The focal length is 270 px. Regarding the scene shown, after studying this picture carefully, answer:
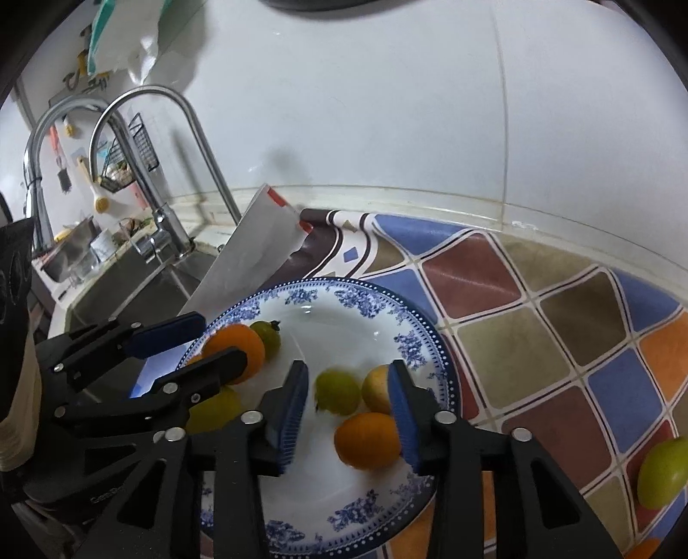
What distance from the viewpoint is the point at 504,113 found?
0.128 metres

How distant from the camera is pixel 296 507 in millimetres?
111

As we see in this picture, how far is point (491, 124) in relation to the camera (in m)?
0.140

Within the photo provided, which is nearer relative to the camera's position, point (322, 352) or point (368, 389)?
point (368, 389)

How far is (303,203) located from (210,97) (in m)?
0.214

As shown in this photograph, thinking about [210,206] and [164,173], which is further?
[164,173]

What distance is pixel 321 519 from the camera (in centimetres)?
10.2

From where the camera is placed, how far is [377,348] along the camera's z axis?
17.8cm

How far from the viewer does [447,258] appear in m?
0.207

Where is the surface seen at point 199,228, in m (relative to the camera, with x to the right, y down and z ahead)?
(-0.300, -0.134, 0.463)

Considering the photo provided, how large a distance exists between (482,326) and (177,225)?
1.598ft

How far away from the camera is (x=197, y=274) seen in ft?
1.193

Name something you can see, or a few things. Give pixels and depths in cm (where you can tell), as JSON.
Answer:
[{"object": "blurred green tomato", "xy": [338, 394], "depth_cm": 14.6}, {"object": "green fruit", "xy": [662, 471]}, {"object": "blue-and-white plate", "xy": [422, 339], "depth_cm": 16.8}, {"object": "small orange", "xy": [368, 438], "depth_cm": 11.6}, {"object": "large orange", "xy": [239, 335], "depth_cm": 15.6}, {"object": "yellowish fruit", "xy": [376, 394], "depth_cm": 13.8}]

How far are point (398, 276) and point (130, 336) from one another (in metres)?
0.212

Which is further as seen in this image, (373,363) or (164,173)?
(164,173)

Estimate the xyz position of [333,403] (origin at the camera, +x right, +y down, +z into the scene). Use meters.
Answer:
(-0.008, 0.063, 0.146)

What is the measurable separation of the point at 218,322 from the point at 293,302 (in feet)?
0.248

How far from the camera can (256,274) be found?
10.11 inches
